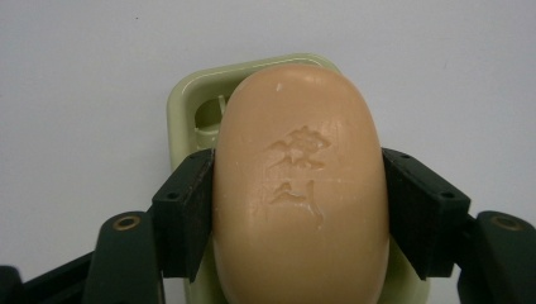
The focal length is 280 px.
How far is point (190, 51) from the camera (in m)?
0.183
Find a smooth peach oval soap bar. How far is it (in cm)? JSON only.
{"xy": [300, 218], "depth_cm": 7.2}
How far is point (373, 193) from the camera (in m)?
0.078
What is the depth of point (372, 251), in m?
0.073
